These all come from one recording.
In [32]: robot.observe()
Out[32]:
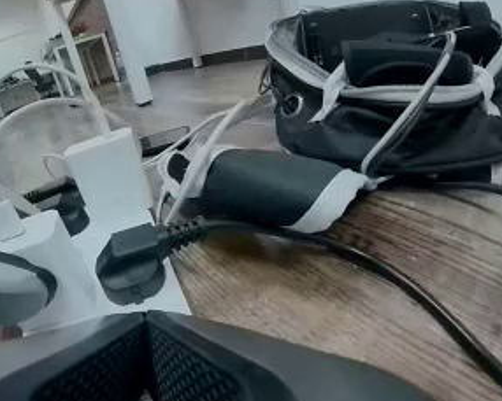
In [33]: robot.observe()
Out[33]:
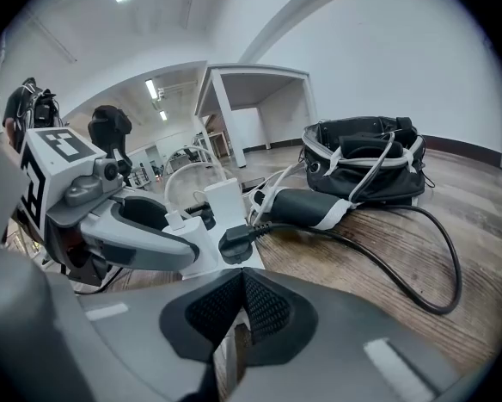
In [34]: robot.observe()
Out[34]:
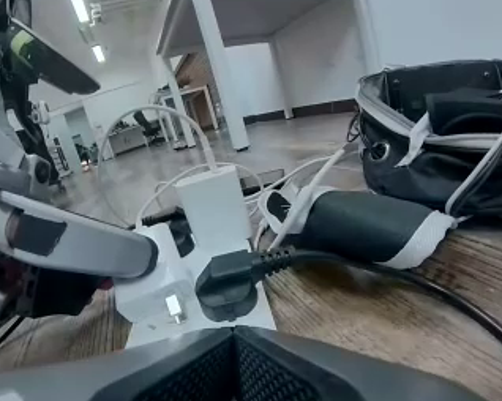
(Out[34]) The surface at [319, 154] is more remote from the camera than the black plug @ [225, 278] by 46.1 cm.
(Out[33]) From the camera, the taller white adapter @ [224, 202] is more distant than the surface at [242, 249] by 6.1 cm.
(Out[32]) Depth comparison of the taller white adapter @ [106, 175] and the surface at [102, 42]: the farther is the surface at [102, 42].
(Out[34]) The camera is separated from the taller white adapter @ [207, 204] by 19.3 cm.
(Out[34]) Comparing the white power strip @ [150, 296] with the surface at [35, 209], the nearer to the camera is the surface at [35, 209].
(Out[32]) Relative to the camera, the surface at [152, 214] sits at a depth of 21.2 cm.
